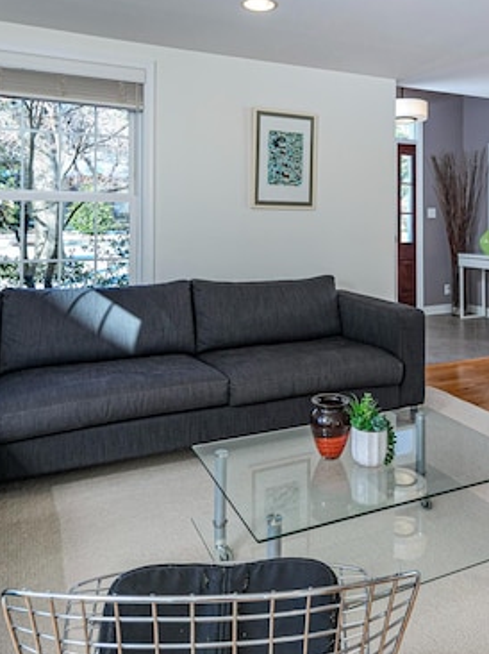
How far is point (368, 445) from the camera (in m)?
1.955
